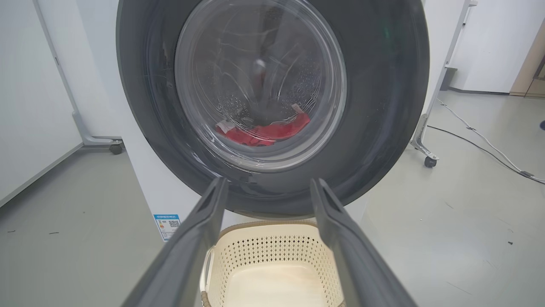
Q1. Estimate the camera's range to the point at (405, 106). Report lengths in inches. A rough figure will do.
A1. 11 inches

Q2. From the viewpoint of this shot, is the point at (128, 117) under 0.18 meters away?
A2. no

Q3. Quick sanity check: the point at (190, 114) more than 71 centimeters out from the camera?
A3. no

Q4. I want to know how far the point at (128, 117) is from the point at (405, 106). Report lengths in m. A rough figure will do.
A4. 0.47 meters

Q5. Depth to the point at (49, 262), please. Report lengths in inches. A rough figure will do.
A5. 21 inches

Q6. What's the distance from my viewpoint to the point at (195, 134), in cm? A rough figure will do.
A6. 42 centimeters

